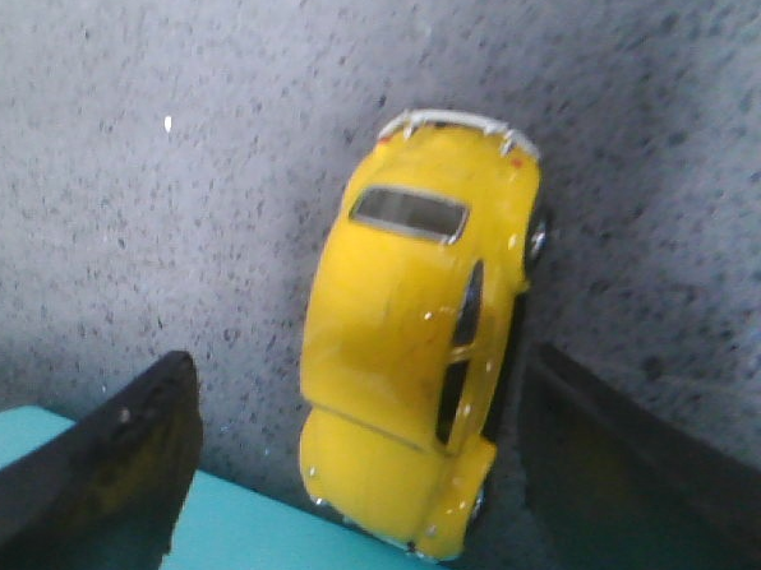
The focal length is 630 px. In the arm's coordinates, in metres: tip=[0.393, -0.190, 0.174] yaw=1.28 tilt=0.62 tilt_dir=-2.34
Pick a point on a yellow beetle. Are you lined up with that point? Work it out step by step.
Yellow beetle: pixel (436, 237)
Going straight down, the gripper lands at: (397, 396)
Gap right in the picture ≈ 0.005 m
Gap up in the picture ≈ 0.034 m
Picture right, in the arm's axes = (cos(yaw), sin(yaw)) = (cos(1.28), sin(1.28)) = (0.287, 0.958)
Picture up, in the arm's axes = (-sin(yaw), cos(yaw)) = (-0.958, 0.287)
Move = gap right × picture right + gap up × picture up = 0.005 × (0.287, 0.958) + 0.034 × (-0.958, 0.287) = (-0.031, 0.015) m
Target = tip + move = (0.393, -0.190) + (-0.031, 0.015) = (0.362, -0.175) m
Distance to move = √((-0.031)² + 0.015²) = 0.034 m
Lined up (within 0.02 m)? 0.034 ≥ 0.02, so no
